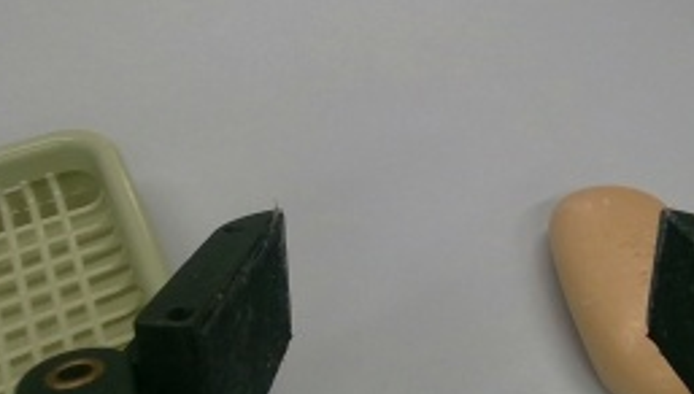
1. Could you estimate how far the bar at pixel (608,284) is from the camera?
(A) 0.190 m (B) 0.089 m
A
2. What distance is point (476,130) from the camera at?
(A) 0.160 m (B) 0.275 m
B
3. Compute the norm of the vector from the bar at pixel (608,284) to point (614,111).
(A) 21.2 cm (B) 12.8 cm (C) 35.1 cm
B
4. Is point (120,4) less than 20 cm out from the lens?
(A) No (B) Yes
A
